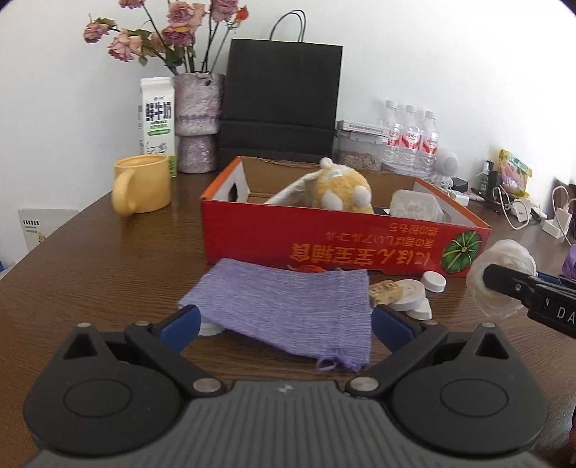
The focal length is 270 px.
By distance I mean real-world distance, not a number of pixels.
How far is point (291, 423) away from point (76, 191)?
3.231 ft

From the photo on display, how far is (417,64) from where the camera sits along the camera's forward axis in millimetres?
567

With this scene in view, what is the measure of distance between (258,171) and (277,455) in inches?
17.26

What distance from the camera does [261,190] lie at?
0.460 m

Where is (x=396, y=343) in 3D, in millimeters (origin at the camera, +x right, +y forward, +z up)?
(48, 104, -45)

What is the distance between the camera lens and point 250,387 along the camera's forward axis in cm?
5.8

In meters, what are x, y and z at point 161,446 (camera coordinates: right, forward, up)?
(-0.024, 0.036, -0.039)

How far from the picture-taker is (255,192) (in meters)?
0.461

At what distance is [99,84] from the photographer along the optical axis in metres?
0.551

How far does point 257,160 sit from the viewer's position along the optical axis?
1.428 ft

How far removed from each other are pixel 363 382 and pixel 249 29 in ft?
2.461

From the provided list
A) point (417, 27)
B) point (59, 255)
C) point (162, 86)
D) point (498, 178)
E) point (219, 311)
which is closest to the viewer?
point (219, 311)

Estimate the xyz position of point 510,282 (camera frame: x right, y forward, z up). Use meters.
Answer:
(0.150, 0.132, -0.028)

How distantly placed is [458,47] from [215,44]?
0.707 metres

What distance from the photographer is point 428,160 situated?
645mm

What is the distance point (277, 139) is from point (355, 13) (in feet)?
1.430

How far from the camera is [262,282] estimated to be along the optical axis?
233mm

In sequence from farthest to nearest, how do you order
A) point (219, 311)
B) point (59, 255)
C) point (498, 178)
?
1. point (498, 178)
2. point (59, 255)
3. point (219, 311)

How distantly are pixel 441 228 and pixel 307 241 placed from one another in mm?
142

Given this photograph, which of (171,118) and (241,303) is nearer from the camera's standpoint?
(241,303)

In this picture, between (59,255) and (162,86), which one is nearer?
(59,255)

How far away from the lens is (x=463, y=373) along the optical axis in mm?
55

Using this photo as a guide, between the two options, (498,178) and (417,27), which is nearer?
(417,27)
